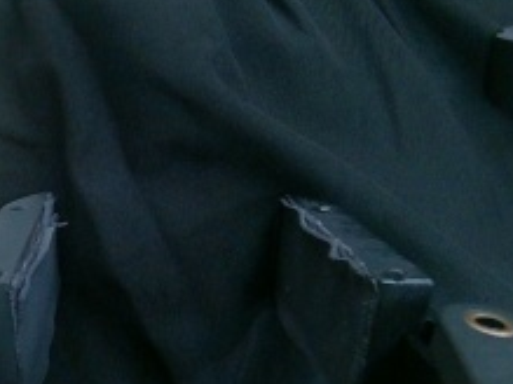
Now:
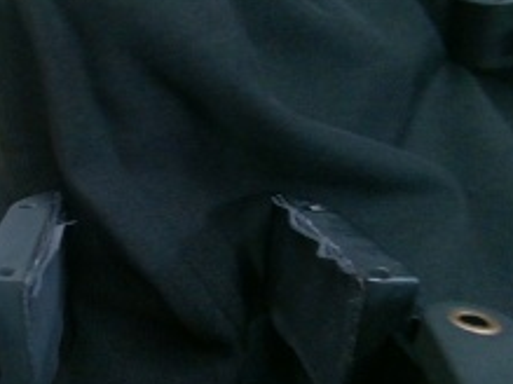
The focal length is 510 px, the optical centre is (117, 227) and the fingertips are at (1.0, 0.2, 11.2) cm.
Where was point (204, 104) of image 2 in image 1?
[204, 107]
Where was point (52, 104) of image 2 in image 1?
[60, 109]
